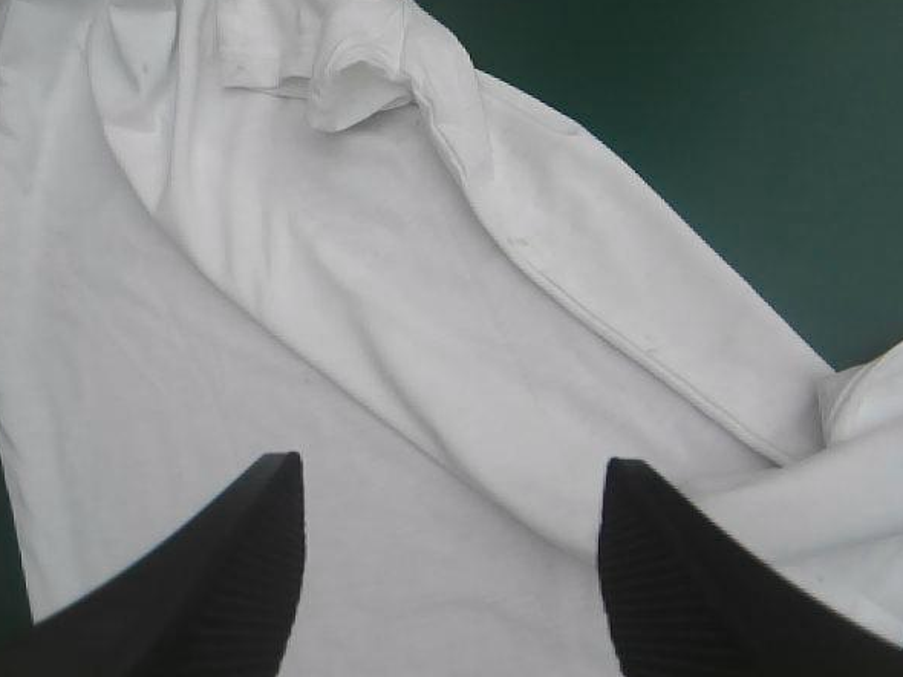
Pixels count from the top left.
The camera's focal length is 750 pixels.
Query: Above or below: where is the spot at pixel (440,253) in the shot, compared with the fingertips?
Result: In the shot, the spot at pixel (440,253) is above the fingertips.
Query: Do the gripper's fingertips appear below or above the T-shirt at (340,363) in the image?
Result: The gripper's fingertips appear below the T-shirt at (340,363) in the image.
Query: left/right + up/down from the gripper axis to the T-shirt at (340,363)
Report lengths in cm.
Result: Go 5.0 centimeters to the left and 7.5 centimeters down.
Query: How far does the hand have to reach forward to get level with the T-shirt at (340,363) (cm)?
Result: I'd say 21.8 centimeters.
